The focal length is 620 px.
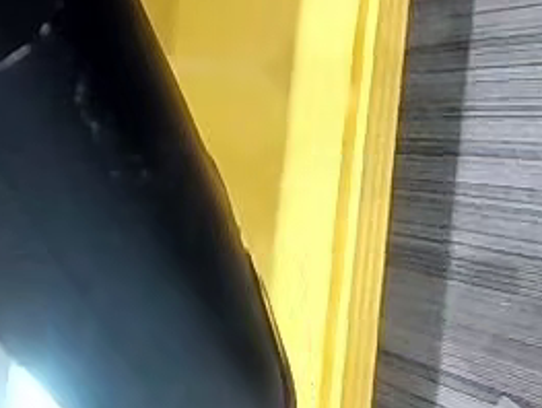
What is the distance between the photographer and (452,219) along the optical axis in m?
0.667

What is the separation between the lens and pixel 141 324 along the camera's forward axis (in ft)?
0.258

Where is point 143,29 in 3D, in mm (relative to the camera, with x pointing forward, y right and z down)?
(65, -14, -19)

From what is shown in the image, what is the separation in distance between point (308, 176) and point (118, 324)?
0.502 m

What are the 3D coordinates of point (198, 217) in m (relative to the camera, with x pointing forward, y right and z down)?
(0.076, -0.009, 0.002)

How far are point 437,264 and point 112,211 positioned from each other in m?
0.642

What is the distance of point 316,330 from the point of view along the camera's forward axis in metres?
0.567

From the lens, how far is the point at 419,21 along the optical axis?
682 millimetres

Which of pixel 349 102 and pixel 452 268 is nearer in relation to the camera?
pixel 349 102

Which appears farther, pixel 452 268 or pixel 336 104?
pixel 452 268

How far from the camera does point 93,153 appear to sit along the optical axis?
0.207ft

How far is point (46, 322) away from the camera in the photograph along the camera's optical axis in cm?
7.5

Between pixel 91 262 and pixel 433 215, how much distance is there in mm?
636

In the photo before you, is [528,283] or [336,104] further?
[528,283]

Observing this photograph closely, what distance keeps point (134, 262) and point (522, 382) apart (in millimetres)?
619

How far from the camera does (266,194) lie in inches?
23.94

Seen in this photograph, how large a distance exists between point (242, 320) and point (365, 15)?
49.1 cm

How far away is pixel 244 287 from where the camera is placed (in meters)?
0.088

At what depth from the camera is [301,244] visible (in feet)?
1.901

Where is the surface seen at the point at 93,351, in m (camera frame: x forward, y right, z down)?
(0.079, -0.022, 0.018)
